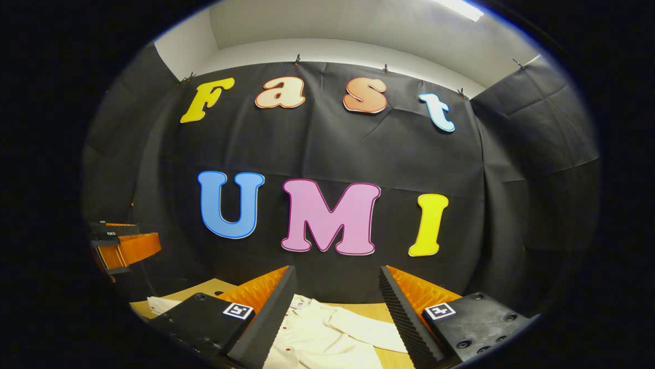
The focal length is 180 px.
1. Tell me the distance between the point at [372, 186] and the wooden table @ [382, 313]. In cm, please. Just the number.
65.2
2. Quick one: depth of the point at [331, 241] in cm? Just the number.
64.6
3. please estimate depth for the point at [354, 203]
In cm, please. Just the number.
66.6
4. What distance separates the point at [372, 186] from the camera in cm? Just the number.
68.2
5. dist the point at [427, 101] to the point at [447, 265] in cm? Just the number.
105.2
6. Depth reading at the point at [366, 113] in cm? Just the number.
77.4
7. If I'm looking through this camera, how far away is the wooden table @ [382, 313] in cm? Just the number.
55.4
